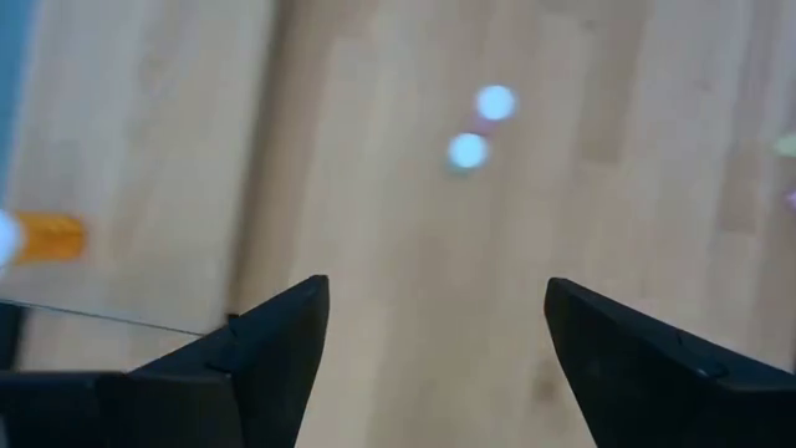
Distance from the claw tips to the white cap near (13, 237) is estimated at 0.320m.
